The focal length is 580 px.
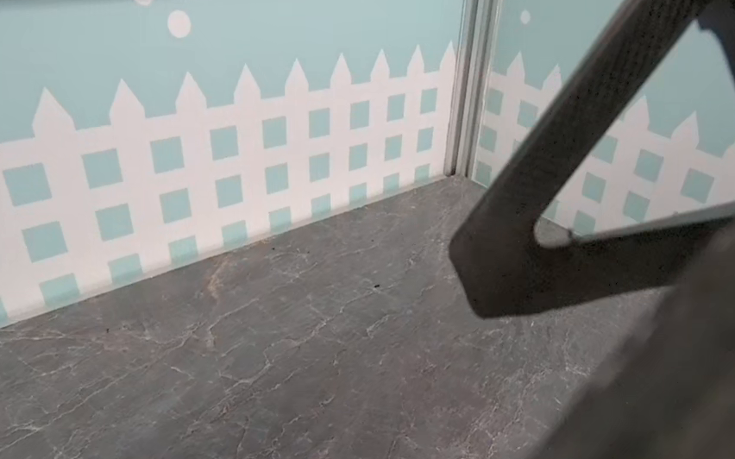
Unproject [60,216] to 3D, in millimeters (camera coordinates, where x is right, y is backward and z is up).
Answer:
(-270, -556, 6)

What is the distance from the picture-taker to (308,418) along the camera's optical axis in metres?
0.429

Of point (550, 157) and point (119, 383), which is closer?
point (550, 157)

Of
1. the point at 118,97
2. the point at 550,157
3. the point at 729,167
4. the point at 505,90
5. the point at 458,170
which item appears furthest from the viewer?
the point at 458,170

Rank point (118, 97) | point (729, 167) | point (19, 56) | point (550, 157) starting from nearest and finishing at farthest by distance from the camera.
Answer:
point (550, 157)
point (19, 56)
point (118, 97)
point (729, 167)

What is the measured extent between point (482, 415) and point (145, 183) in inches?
15.10

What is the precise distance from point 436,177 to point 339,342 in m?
0.421

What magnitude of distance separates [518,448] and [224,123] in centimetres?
42.0

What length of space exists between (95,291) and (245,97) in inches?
9.24

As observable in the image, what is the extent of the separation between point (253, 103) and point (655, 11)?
580 mm

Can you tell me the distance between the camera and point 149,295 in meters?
0.552

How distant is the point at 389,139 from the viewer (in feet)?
2.605

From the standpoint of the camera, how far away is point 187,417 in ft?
1.401

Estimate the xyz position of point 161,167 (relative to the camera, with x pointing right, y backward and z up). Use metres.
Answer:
(-0.196, -0.602, 0.051)

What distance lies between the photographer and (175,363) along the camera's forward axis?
475mm

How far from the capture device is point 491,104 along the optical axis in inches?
32.55

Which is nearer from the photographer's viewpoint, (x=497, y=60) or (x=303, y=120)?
(x=303, y=120)

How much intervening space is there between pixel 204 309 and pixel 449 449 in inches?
10.16

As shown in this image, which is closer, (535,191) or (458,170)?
(535,191)

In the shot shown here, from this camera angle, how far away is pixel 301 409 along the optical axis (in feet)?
1.436

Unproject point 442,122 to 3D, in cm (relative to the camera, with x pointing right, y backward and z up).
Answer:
(11.1, -84.8, 13.6)

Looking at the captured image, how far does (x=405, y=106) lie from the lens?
2.592 ft

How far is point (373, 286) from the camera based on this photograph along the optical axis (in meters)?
0.582
